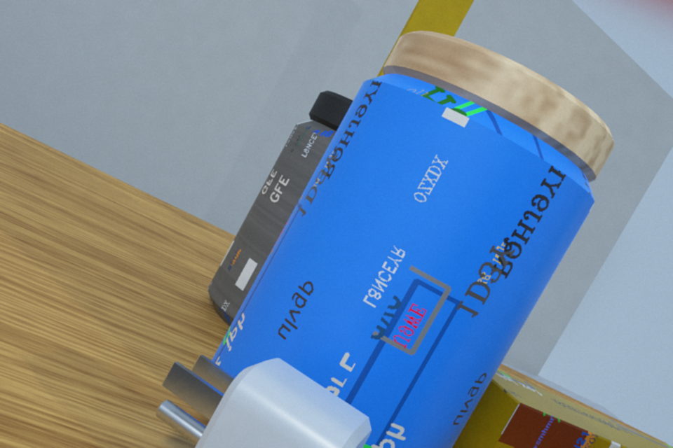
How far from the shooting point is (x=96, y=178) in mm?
445

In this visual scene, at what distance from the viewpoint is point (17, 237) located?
259 millimetres

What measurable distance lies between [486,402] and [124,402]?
16.5 cm

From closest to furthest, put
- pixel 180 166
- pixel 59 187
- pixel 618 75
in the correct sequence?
pixel 59 187
pixel 180 166
pixel 618 75

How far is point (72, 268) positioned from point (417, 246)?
0.15 meters

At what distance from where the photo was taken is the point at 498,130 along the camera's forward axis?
0.574ft

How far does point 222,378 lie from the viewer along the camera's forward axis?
16.3 cm

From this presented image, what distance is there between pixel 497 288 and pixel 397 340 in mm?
32

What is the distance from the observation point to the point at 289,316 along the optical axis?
0.19 meters

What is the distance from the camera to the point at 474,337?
18.5 cm

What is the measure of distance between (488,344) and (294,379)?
65 mm

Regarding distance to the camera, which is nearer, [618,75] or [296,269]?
[296,269]

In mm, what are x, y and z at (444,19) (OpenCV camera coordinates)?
(413, -788, 2522)

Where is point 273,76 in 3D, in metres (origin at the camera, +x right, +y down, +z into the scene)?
(-0.355, -0.836, 3.716)

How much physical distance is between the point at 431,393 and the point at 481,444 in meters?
0.11

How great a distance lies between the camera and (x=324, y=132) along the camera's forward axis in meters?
0.28

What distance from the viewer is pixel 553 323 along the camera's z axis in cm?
544.6

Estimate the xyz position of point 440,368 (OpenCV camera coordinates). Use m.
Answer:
(0.029, 0.040, 0.183)

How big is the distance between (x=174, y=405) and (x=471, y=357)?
0.271ft

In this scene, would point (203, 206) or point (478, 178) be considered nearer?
point (478, 178)

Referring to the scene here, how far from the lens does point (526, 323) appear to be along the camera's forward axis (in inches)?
208.72

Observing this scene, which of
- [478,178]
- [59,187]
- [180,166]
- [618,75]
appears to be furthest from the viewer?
[618,75]

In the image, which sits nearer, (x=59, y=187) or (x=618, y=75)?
(x=59, y=187)
